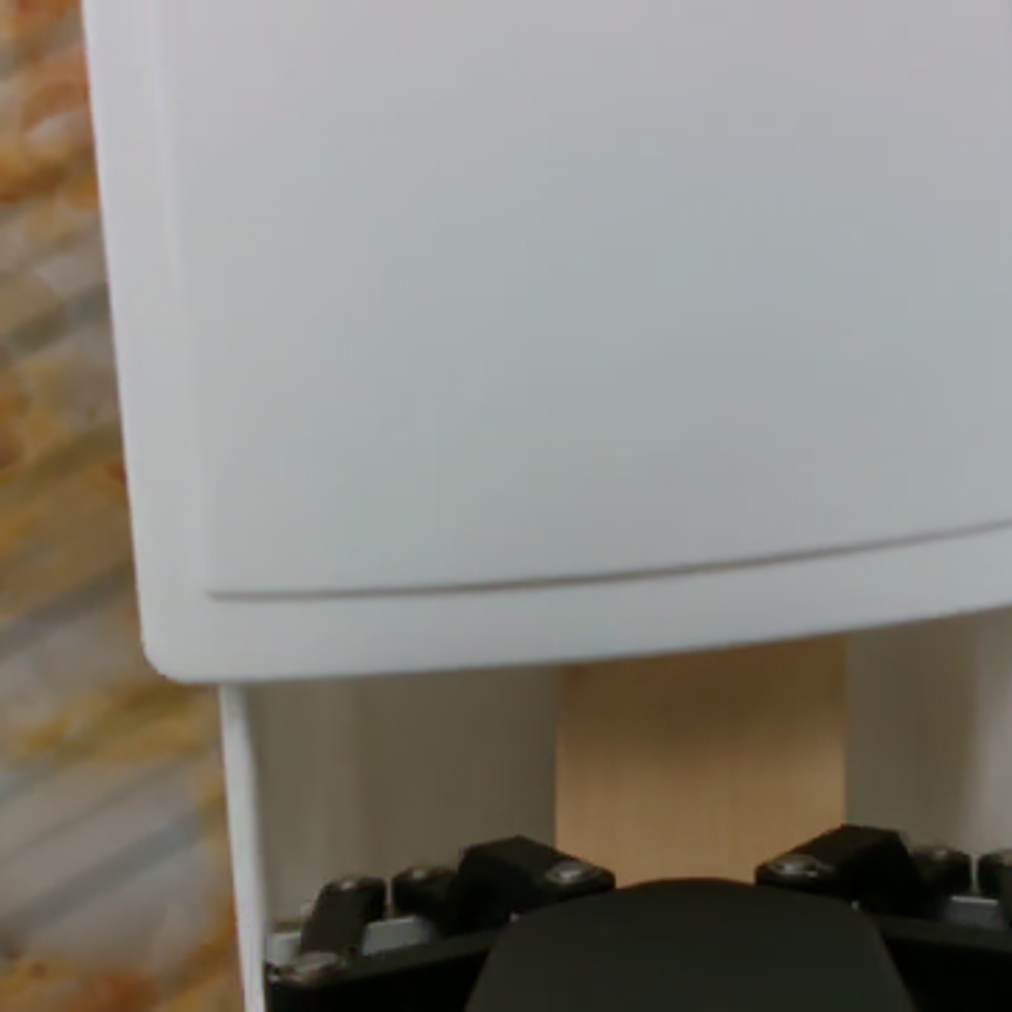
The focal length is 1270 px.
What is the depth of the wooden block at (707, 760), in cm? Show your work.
Real size ≈ 5.9 cm
Edges: (558, 764), (845, 757)
Apparent size = sqrt((845 - 558)^2 + (764 - 757)^2) = 287 px
Distance = focal length * real size / apparent size = 1270 * 5.9 / 287 = 26.1 cm
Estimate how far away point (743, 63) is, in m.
0.220
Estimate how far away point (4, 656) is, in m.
0.400
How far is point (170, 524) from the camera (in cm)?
21.1
